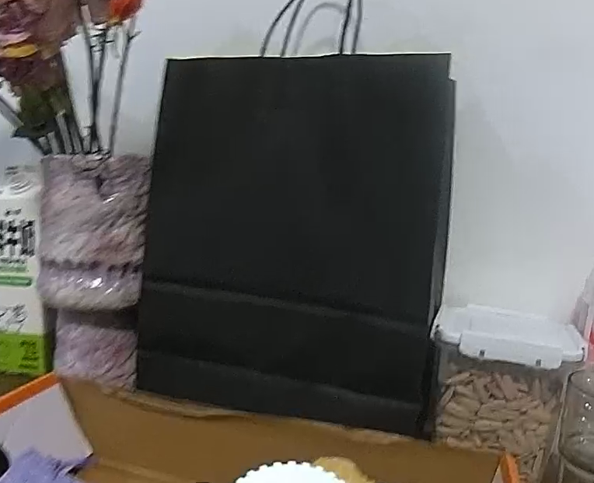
1. Of point (442,338) and point (200,100), which is a longer way from the camera?
A: point (200,100) B: point (442,338)
A
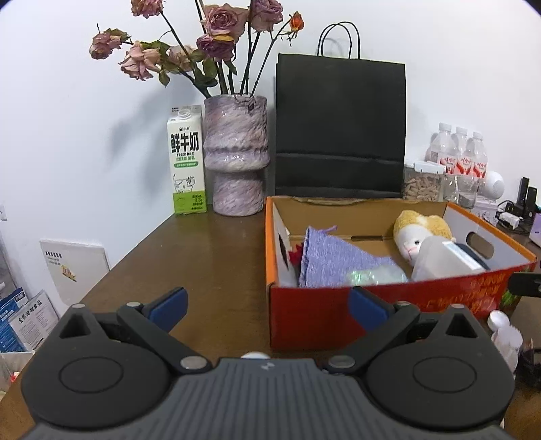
2. Of point (348,51) and point (126,99), which is a longer way from the camera?
A: point (126,99) B: point (348,51)
A
